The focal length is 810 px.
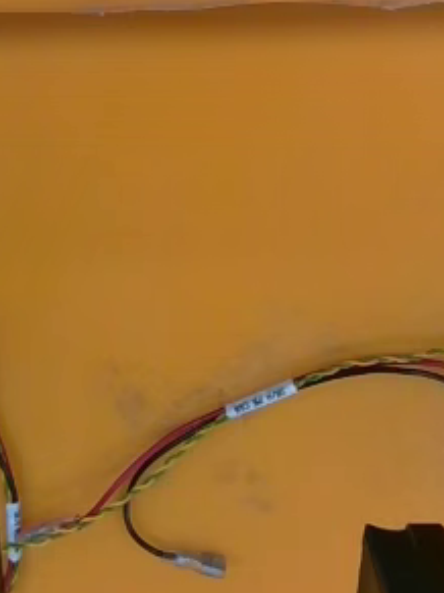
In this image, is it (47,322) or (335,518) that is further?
(335,518)

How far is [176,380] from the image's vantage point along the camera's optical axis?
26.3cm

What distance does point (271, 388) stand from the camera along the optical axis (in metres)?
0.265

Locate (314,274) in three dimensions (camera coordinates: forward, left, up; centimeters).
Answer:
(24.9, -2.8, 0.7)

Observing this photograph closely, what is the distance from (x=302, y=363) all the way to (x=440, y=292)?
48 mm

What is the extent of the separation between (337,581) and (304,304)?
0.109 metres

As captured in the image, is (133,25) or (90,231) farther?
(90,231)

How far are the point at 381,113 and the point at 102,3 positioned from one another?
103 mm

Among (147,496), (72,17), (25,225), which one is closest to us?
(72,17)

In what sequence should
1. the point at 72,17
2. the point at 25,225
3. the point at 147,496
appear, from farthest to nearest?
the point at 147,496 → the point at 25,225 → the point at 72,17

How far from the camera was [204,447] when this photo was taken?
0.275 meters

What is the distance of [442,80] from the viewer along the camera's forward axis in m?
0.223

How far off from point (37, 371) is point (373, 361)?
0.106 meters

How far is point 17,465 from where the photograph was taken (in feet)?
0.903

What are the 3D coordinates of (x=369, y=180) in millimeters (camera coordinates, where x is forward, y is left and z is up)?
(236, -43, 34)

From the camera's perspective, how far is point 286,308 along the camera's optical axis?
9.98 inches

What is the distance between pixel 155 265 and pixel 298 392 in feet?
0.207

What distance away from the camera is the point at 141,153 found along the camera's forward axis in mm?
229

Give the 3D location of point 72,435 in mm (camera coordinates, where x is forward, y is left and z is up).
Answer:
(271, 49, -44)

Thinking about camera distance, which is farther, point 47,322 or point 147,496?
point 147,496

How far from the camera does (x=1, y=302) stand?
0.816ft

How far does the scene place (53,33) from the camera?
0.213m
